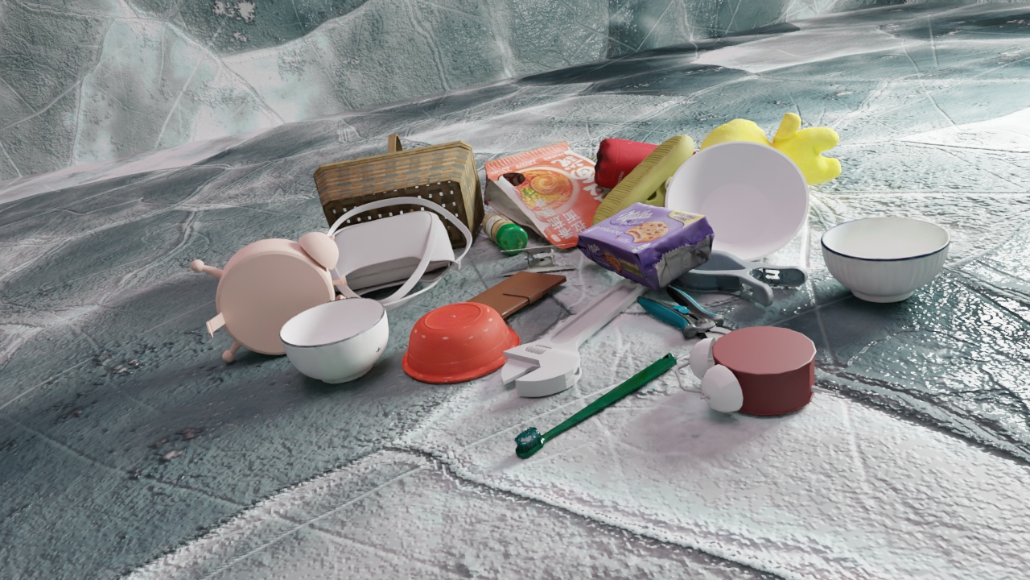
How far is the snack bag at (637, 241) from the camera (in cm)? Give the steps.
Edge pixels: (579, 234), (708, 259)
Actual span across the line of sight ≈ 15.6 cm
Span in pixels = √((708 − 579)² + (259 − 234)²) = 131 px
Focal length ≈ 740 px
Depth = focal length × actual span ÷ span in pixels = 740 × 15.6 ÷ 131 = 88.1 cm
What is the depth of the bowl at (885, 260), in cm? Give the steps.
Edge pixels: (823, 256), (947, 256)
Actual span across the line of sight ≈ 12.8 cm
Span in pixels = 947 − 823 = 124 px
Depth = focal length × actual span ÷ span in pixels = 740 × 12.8 ÷ 124 = 76.4 cm
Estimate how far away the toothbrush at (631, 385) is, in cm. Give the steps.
Edge pixels: (516, 450), (672, 354)
Actual span across the line of sight ≈ 16.3 cm
Span in pixels = √((672 − 516)² + (450 − 354)²) = 183 px
Depth = focal length × actual span ÷ span in pixels = 740 × 16.3 ÷ 183 = 65.9 cm
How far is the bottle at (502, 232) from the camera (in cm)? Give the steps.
Edge pixels: (482, 220), (526, 247)
Actual span across the line of sight ≈ 7.5 cm
Span in pixels = √((526 − 482)² + (247 − 220)²) = 52 px
Depth = focal length × actual span ÷ span in pixels = 740 × 7.5 ÷ 52 = 106.7 cm
